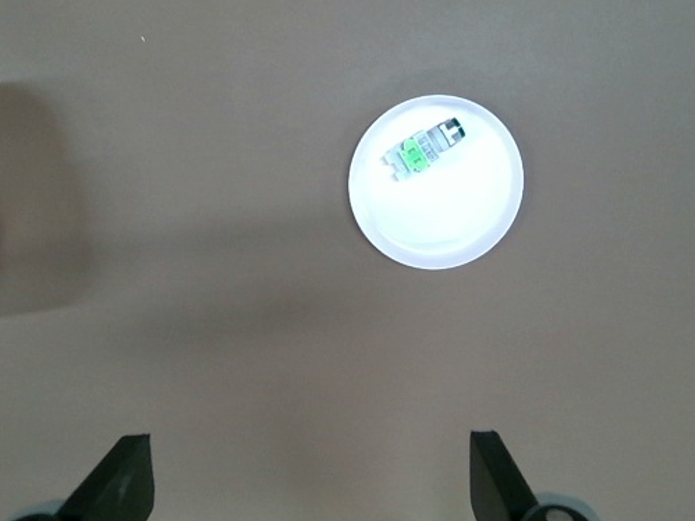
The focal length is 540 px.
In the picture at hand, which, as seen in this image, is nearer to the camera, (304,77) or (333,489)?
(304,77)

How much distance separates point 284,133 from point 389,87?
122mm

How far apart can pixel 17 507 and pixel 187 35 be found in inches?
24.72

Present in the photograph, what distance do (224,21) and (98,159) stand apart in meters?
0.206

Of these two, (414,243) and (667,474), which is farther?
(667,474)

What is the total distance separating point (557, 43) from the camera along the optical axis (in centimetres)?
55.0

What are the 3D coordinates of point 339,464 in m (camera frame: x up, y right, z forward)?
(-0.250, -0.010, 0.667)

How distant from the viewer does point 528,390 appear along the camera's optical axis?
637 mm

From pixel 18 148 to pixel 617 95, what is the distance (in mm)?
654

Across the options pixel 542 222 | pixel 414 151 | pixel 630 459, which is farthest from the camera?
pixel 630 459

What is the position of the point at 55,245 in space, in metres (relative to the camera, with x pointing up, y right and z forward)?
(0.017, -0.337, 0.617)

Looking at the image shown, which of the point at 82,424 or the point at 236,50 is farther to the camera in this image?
the point at 82,424

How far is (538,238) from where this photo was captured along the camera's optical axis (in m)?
0.597

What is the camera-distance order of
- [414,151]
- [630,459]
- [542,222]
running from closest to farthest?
[414,151], [542,222], [630,459]

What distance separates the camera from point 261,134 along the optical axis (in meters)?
0.582

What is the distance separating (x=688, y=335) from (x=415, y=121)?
39.8 cm

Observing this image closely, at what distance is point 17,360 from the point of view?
2.136 feet

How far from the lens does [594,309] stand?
0.612m

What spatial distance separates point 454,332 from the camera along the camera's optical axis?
24.58 inches

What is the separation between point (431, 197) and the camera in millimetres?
588

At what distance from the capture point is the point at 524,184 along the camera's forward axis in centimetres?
58.4

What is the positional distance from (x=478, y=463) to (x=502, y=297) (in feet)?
1.619

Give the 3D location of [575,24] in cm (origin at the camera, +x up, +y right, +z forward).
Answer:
(24.4, 23.6, 54.5)
